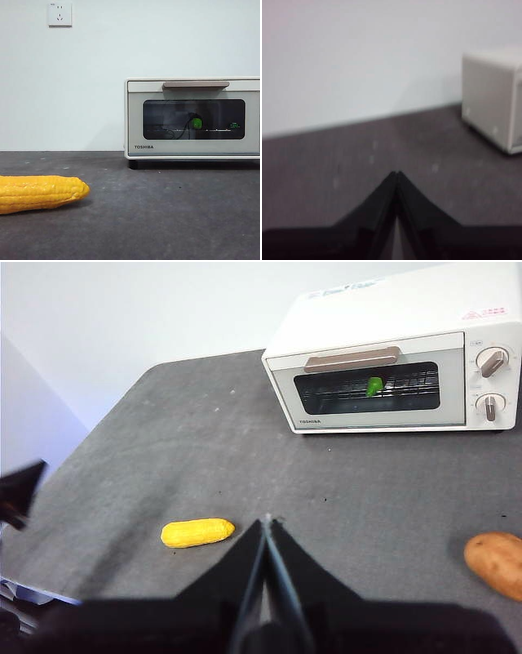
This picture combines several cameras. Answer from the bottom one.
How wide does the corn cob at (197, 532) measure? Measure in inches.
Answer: 1.7in
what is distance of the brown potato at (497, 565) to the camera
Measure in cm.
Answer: 40.6cm
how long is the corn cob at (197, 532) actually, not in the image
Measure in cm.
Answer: 13.1cm
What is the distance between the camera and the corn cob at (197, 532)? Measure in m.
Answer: 0.611m
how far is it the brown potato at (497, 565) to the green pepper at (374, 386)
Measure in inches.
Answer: 11.9in
